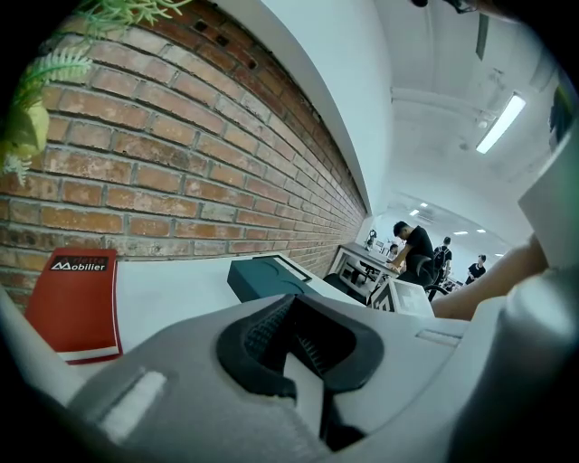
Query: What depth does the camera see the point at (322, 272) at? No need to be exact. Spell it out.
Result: One hundred sixty-two centimetres
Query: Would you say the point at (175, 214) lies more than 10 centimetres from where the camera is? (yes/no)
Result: Yes
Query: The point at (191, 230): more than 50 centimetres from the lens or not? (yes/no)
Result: No
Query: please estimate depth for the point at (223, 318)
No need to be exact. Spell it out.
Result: Six centimetres
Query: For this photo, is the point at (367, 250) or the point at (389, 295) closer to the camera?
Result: The point at (389, 295)
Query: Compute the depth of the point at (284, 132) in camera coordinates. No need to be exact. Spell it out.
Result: Forty-six centimetres
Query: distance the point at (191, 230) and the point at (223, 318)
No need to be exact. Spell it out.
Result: Thirty-eight centimetres
